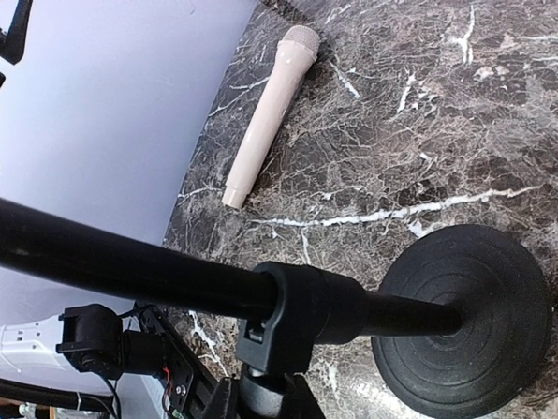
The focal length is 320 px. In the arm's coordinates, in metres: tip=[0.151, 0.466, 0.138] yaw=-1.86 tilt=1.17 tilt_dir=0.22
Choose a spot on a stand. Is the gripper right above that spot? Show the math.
Stand: at (458, 318)
Spot straight below the gripper: (409, 374)
Offset right in the image: about 0.037 m
Offset up in the image: about 0.024 m
Image right, in the arm's axes = (cos(yaw), sin(yaw)) = (cos(-1.86), sin(-1.86)) = (-0.285, -0.958)
Image up, in the arm's axes = (-sin(yaw), cos(yaw)) = (0.958, -0.285)
Move = offset right * image right + offset up * image up = 0.037 * (-0.285, -0.958) + 0.024 * (0.958, -0.285) = (0.012, -0.042) m
Target = tip + move = (0.151, 0.466) + (0.012, -0.042) = (0.163, 0.424) m
Distance to move = sqrt(0.012^2 + (-0.042)^2) = 0.044 m
Lined up (within 0.02 m)? 0.044 >= 0.02, so no
